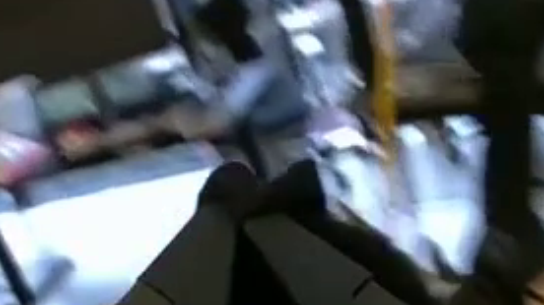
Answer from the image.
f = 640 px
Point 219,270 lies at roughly 7.8 cm from the camera.
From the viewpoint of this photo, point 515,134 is 55.3 cm away.
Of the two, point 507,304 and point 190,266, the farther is point 507,304.
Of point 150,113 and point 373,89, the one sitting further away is point 150,113.
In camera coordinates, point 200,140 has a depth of 222.9 cm.
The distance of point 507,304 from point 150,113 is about 216.9 cm.
